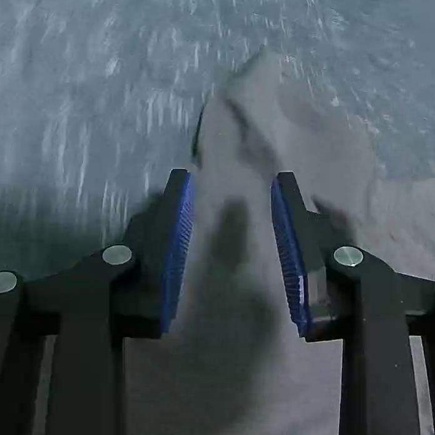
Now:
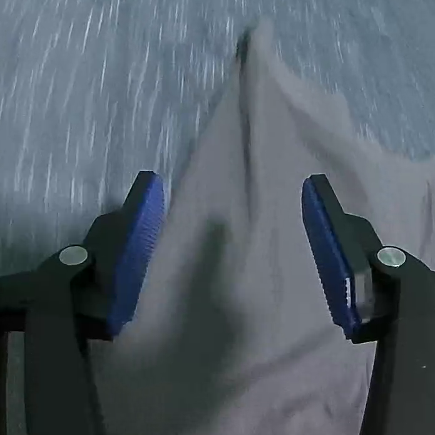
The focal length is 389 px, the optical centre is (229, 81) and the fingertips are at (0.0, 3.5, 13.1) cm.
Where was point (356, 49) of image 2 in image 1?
[340, 22]
